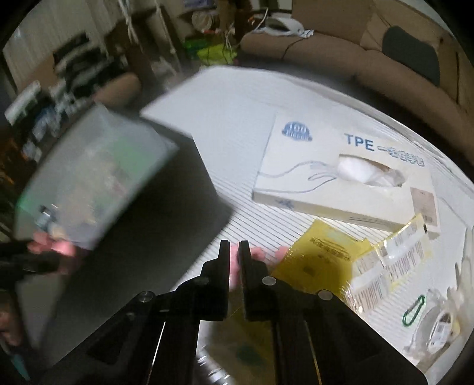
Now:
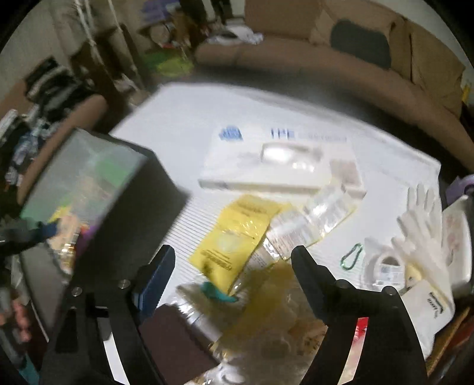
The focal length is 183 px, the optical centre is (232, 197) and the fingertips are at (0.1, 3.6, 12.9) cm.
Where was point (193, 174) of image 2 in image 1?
[243, 181]
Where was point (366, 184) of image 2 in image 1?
[441, 224]
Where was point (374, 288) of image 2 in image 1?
[424, 349]
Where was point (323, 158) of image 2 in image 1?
[404, 184]
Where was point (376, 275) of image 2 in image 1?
[432, 335]
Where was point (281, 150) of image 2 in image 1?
[359, 165]
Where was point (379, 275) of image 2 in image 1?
[434, 335]
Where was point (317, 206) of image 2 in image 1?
[396, 248]
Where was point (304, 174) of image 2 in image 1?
[384, 202]
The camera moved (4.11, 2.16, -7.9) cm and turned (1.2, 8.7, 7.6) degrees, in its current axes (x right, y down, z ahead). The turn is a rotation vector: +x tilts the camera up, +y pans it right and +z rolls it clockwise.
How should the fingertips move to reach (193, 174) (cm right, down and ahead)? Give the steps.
In image 1: (243, 181)
Lens distortion: too large to triangulate
Estimated depth ≈ 29.8 cm
Right of the camera ≈ -6.6 cm
Down from the camera ≈ -3.7 cm
Offset = (right, down, depth) - fingertips = (-6.6, -3.7, 29.8) - (0.1, 3.6, 12.9) = (-6.7, -7.3, 16.9) cm
Between the fingers? no
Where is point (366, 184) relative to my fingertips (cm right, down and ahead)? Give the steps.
In image 1: (441, 224)
Lens distortion: too large to triangulate
Estimated depth ≈ 24.7 cm
Right of the camera ≈ 22.5 cm
Down from the camera ≈ -2.1 cm
Offset = (right, down, depth) - fingertips = (22.5, -2.1, 24.7) - (0.1, 3.6, 12.9) = (22.4, -5.7, 11.8) cm
Between the fingers? no
